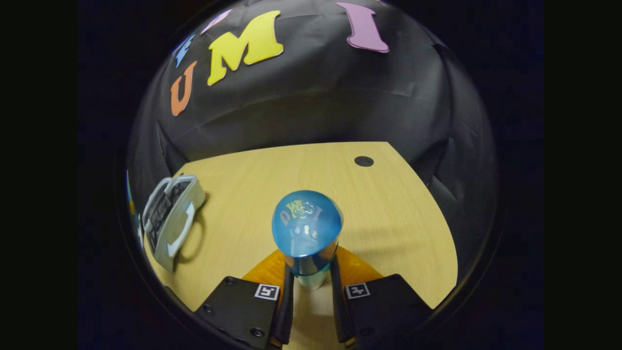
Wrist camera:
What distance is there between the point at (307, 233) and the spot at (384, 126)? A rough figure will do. roughly 66 cm
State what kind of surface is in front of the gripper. It is a light-coloured wooden table.
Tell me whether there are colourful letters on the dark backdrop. Yes, there are.
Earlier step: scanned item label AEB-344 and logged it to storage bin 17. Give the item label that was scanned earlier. AEB-344
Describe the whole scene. A gripper with orange and black fingers points at a shiny blue, rounded object above a light wooden table. A pale, handled item sits on the left of the table, and there is a round black spot toward the back. Behind it, colourful letters are stuck on a dark backdrop.
